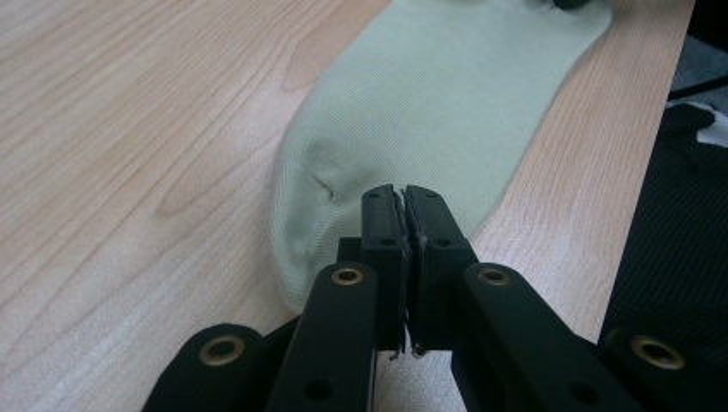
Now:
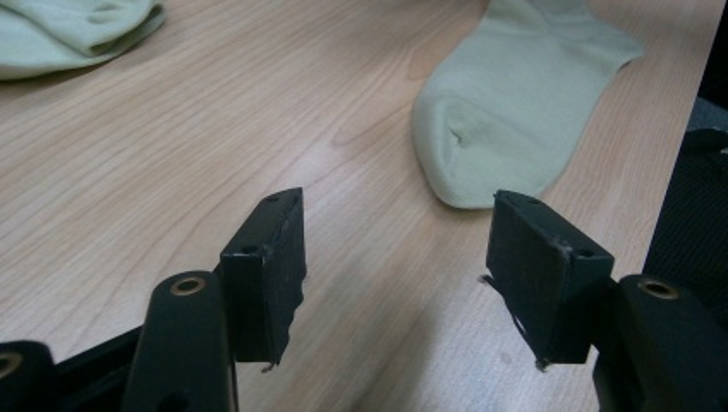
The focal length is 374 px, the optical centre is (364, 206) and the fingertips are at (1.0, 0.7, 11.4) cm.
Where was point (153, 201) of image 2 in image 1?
out of view
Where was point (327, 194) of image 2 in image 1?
[140, 303]
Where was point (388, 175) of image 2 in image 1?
[238, 257]
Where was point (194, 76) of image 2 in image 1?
out of view
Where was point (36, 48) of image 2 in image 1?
out of view
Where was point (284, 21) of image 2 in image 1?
[106, 11]
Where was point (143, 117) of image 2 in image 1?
out of view
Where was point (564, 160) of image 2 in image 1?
[490, 203]
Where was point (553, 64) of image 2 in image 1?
[491, 53]
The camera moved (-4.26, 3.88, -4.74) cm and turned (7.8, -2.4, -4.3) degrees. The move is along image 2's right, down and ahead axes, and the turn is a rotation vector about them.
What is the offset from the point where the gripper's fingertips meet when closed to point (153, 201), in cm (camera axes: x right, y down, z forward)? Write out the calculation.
Same point in image 1: out of view, so can't triangulate
Depth ≈ 13.1 cm
Right of the camera = (x - centre x) × depth / focal length = (153 - 364) × 13.1 / 374 = -7.4 cm
Down from the camera = (y - centre y) × depth / focal length = (201 - 206) × 13.1 / 374 = -0.2 cm
Offset = (right, down, depth) - fingertips = (-7.4, -0.2, 13.1) - (1.0, 0.7, 11.4) = (-8.4, -0.9, 1.7) cm
Is that point where the fingertips would close? no
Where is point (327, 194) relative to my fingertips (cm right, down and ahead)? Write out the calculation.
Same point in image 1: (140, 303)
Lens distortion: small
Without the rotation = (140, 303) rotated by (-7.8, 2.4, 4.3) degrees = (143, 339)
Parallax in x = 143 - 327 = -184 px
Pixels from centre = 143 - 364 = -221 px
Depth = (focal length × move right - pixels from centre × move ahead) / parallax = (374 × (-4.26) - (-221) × (-4.74)) / (-184) = (-1593.24 - 1047.54) / (-184) = -2640.78 / (-184) = 14.4 cm
Right of the camera = (x - centre x) × depth / focal length = (327 - 364) × 14.4 / 374 = -1.4 cm
Down from the camera = (y - centre y) × depth / focal length = (194 - 206) × 14.4 / 374 = -0.5 cm
Offset = (right, down, depth) - fingertips = (-1.4, -0.5, 14.4) - (1.0, 0.7, 11.4) = (-2.4, -1.2, 3.0) cm
Is that point where the fingertips would close? no
